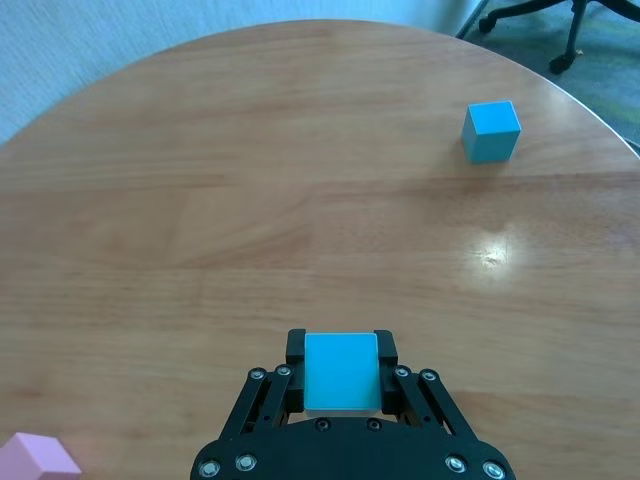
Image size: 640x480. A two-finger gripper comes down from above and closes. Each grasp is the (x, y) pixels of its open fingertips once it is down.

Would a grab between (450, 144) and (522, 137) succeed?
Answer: Yes

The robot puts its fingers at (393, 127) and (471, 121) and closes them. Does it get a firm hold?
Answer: No

